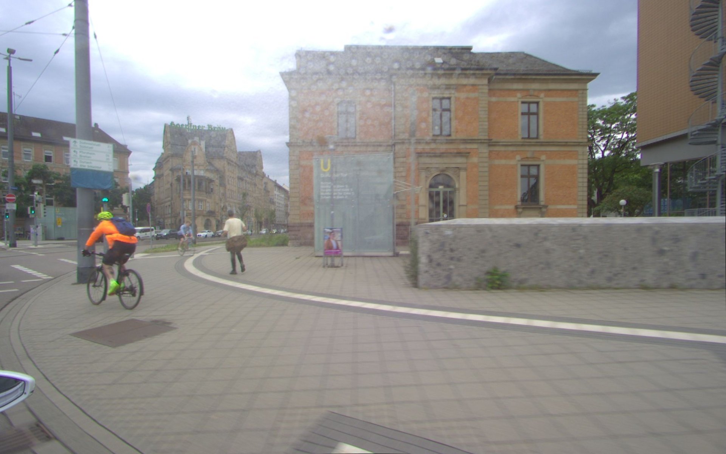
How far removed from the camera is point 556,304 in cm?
628

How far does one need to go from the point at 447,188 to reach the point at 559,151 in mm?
8431

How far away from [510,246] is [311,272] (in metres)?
5.56

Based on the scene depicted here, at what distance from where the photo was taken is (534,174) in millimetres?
25491

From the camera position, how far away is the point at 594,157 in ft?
174

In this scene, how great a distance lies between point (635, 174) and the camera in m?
53.0

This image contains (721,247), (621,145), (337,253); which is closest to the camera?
(721,247)

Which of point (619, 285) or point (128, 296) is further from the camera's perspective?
point (619, 285)

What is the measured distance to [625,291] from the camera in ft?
23.6

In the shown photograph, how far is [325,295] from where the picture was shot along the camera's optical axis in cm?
737

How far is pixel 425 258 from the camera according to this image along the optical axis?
787cm

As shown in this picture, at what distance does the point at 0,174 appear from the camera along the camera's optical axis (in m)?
58.1

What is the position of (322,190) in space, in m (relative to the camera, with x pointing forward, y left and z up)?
(15.81, 1.74, 1.80)

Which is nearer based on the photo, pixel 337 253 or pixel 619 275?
pixel 619 275

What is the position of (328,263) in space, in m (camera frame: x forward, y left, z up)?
(13.00, 1.23, -1.00)

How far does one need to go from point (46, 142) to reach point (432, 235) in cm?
7794

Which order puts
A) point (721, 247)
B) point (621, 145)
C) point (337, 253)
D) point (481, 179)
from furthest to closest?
point (621, 145) → point (481, 179) → point (337, 253) → point (721, 247)

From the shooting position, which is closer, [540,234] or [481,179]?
[540,234]

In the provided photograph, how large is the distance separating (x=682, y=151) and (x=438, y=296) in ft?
99.7

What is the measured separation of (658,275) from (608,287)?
3.23 ft

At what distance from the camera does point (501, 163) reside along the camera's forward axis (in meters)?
24.8

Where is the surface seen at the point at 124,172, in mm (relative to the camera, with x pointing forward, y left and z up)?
(70114, 45013, 11111)

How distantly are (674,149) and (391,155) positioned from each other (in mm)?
25459
